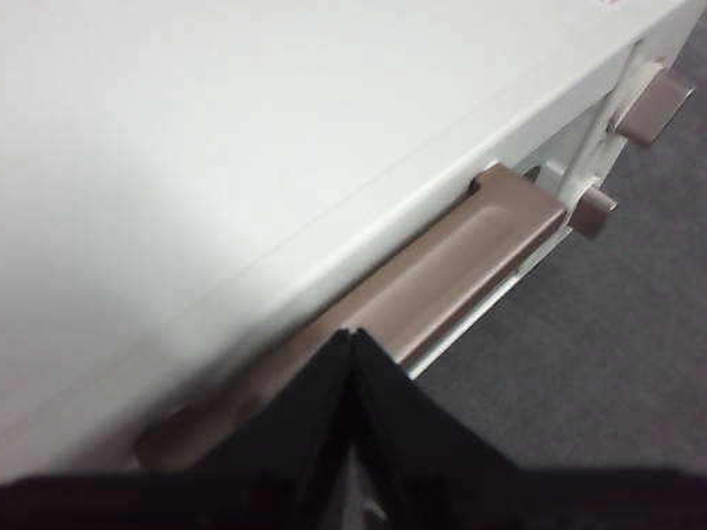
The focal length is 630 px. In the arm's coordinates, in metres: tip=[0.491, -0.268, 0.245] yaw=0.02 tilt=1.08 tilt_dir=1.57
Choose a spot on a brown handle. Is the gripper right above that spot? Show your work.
Brown handle: pixel (430, 284)
Where the gripper would land: (352, 409)
Offset right in the picture ≈ 0.022 m
Offset up in the picture ≈ 0.042 m
Picture right, in the arm's axes = (cos(yaw), sin(yaw)) = (cos(0.02), sin(0.02)) = (1.000, 0.020)
Picture up, in the arm's axes = (-sin(yaw), cos(yaw)) = (-0.020, 1.000)
Move = offset right × picture right + offset up × picture up = 0.022 × (1.000, 0.020) + 0.042 × (-0.020, 1.000) = (0.021, 0.042) m
Goal = tip + move = (0.491, -0.268) + (0.021, 0.042) = (0.512, -0.226) m
Length of the move = √(0.021² + 0.042²) = 0.047 m
Lined up (within 0.02 m)? 0.047 ≥ 0.02, so no
